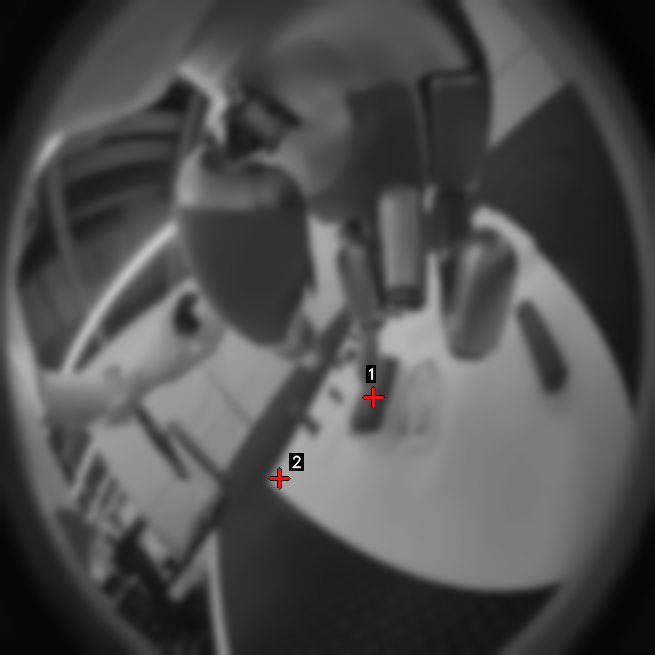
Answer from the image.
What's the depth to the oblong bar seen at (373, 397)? approx. 5.7 inches
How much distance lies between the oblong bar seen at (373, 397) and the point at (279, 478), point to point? approx. 8.1 inches
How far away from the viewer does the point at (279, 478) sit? approx. 9.6 inches
